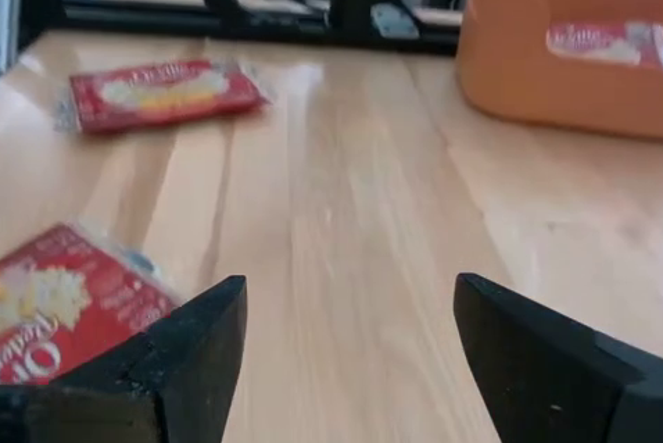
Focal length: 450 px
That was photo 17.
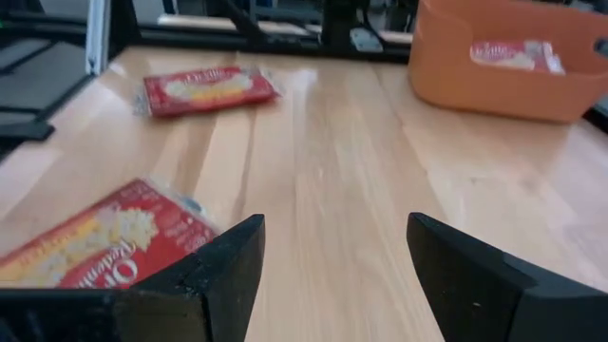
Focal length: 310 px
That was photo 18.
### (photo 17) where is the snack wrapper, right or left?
left

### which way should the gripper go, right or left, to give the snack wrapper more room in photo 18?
right

